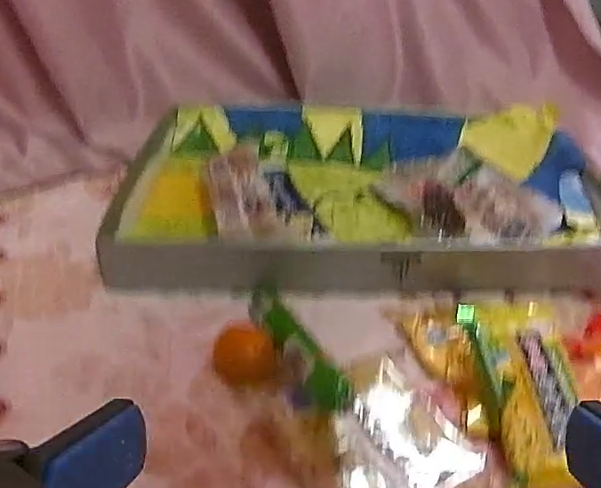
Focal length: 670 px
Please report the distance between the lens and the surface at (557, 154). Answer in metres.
0.533 m
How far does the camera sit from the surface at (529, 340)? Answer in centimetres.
33.0 cm
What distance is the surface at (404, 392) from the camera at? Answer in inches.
12.0 in
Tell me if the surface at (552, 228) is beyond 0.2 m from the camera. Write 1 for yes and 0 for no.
1
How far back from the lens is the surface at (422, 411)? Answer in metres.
0.293 m
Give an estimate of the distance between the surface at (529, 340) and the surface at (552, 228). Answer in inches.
3.9 in
